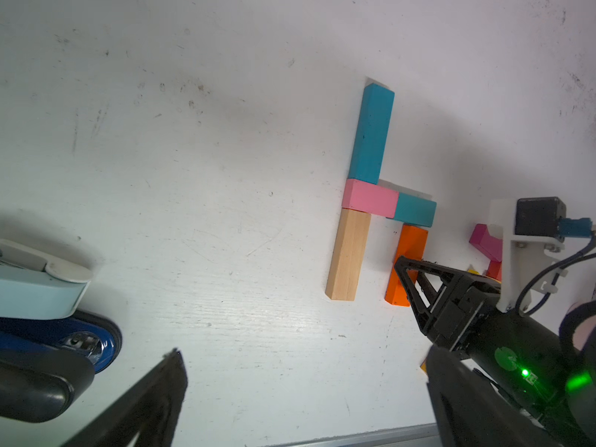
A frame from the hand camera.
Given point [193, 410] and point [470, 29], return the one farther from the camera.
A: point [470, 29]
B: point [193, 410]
A: point [470, 29]
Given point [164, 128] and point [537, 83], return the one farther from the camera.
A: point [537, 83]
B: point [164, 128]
A: point [537, 83]
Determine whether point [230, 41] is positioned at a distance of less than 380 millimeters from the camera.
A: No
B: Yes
B: Yes
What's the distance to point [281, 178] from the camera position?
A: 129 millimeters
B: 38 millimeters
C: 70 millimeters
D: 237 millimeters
D: 237 millimeters
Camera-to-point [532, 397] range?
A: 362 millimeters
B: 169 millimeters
B: 169 millimeters
